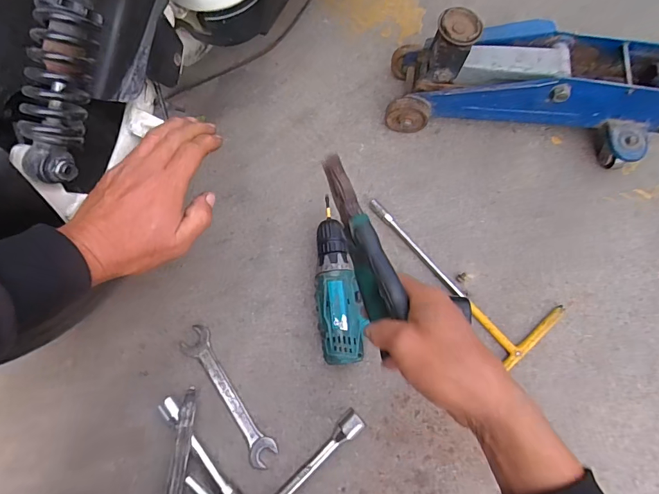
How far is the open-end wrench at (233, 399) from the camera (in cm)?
51.3
